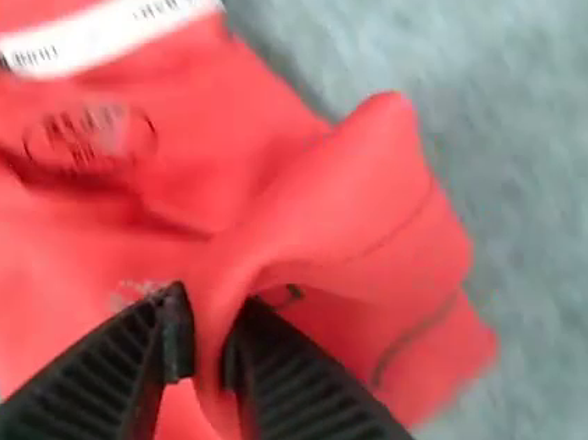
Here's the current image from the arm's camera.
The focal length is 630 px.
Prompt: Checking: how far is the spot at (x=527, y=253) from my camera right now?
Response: 21.1 cm.

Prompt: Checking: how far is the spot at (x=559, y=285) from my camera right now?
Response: 21.6 cm.

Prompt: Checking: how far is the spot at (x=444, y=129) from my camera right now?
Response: 19.7 cm.

